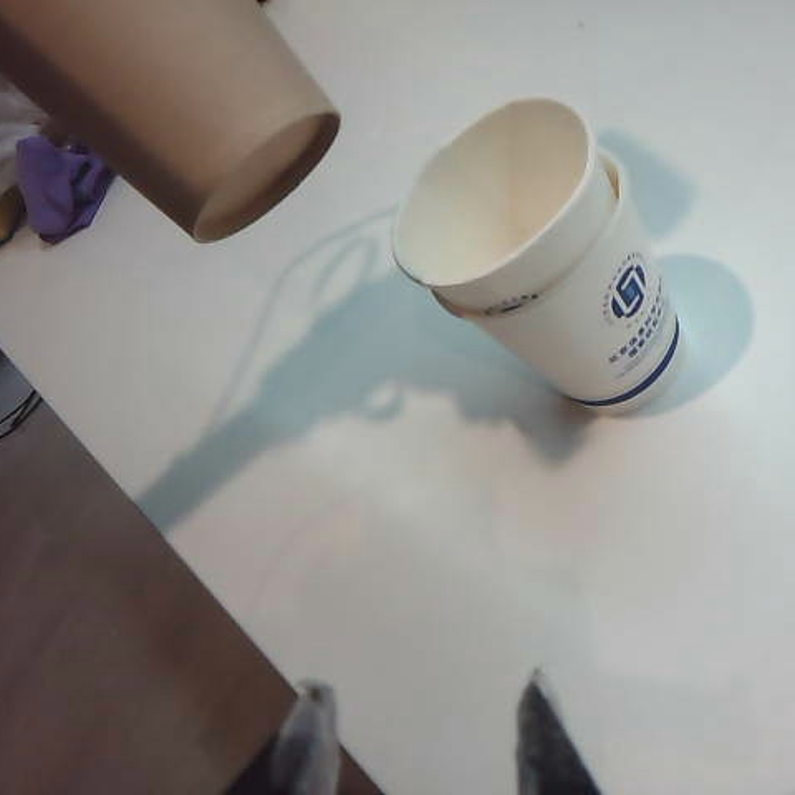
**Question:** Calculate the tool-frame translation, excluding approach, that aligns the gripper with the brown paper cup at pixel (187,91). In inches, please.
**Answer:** left by 2.7, then up by 1.9

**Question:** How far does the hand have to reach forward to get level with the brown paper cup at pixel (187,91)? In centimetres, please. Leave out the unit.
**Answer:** 13.0

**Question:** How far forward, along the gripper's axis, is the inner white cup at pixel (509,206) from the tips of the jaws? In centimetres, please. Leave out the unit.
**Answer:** 20.2

